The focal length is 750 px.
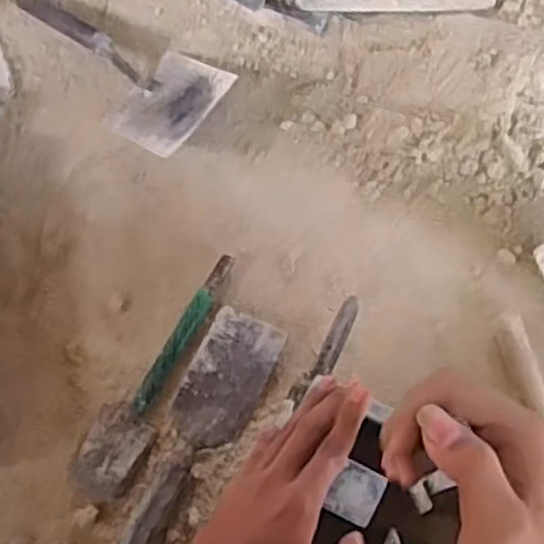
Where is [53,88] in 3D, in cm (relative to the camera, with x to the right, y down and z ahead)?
(-22.8, -19.2, 82.2)

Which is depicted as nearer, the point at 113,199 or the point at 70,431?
the point at 70,431

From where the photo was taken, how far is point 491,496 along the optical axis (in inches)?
12.21

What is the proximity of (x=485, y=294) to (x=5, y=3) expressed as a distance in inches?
23.76

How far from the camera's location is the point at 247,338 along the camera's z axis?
69.9 centimetres

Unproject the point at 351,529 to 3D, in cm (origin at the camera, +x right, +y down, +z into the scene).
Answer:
(5.5, 17.6, 50.3)

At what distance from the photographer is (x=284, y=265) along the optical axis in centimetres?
73.7

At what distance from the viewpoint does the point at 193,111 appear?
73.7 centimetres

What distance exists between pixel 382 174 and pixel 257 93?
0.16 metres

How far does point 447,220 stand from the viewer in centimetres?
74.7

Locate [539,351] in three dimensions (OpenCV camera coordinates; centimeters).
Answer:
(25.4, 7.6, 69.6)

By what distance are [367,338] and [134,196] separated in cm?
27.3

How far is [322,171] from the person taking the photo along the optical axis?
0.77m

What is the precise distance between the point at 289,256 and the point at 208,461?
210mm

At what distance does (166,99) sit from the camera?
77.5cm

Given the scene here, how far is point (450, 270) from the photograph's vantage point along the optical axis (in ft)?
2.39

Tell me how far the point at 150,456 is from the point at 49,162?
0.32 meters

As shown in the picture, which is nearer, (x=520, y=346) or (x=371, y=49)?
(x=520, y=346)

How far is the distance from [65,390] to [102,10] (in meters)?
0.42

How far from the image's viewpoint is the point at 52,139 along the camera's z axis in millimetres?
803
